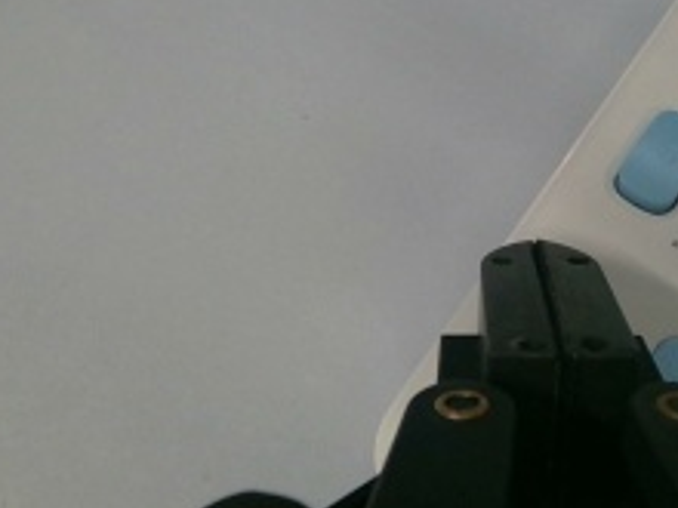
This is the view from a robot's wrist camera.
Operator: Which is closest to the camera between the spot at (x=584, y=133) and the spot at (x=580, y=32)?
Robot: spot at (x=584, y=133)
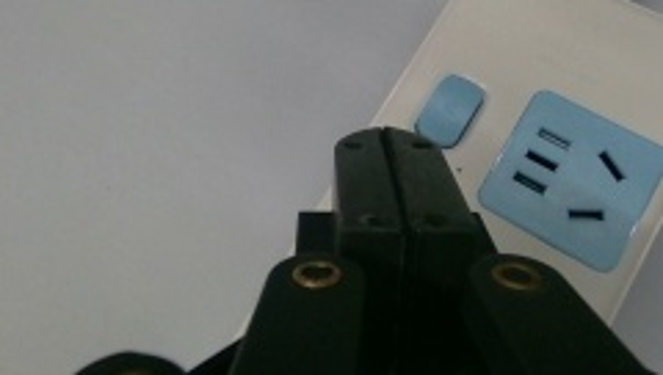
Operator: Which is closest to the camera between the spot at (x=465, y=48) and the spot at (x=283, y=335)?
Robot: spot at (x=283, y=335)
